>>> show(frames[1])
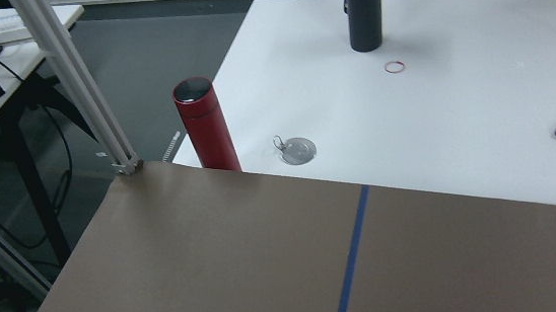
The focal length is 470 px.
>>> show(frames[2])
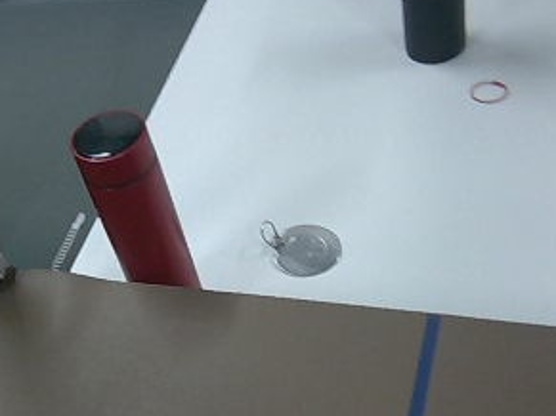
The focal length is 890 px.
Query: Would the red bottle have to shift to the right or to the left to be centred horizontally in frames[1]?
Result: right
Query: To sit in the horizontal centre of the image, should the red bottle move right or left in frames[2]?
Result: right
